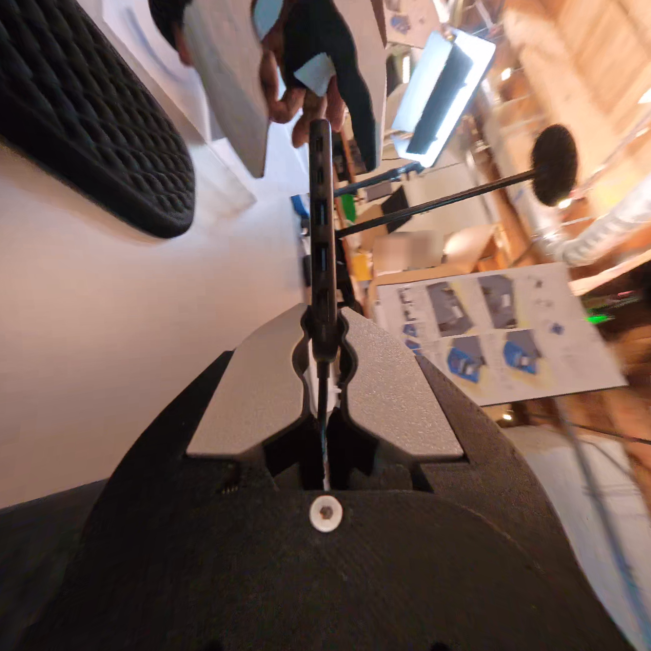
Q1. Could you tell me how far apart point (247,413) and point (306,127) really are?
a) 19.6 cm
b) 9.0 cm
A1. a

Q2. From the camera, how far is point (85,49)?
a) 8.6 cm
b) 6.0 cm
c) 18.2 cm
d) 12.5 cm
A2. c

Q3. I want the one farther from the camera, point (420,395) or point (340,474).
a) point (420,395)
b) point (340,474)
A3. b

Q4. Along the camera's optical axis, how much farther is point (31,135) than point (247,413)?
a) 4.2 cm
b) 2.4 cm
c) 7.5 cm
A4. c

Q5. Which one's nearer, point (306,127) or point (505,120)?
a) point (505,120)
b) point (306,127)
A5. b

Q6. Measure the straight-line distance from point (31,135) to point (85,49).
a) 8.8 cm
b) 4.2 cm
A6. a

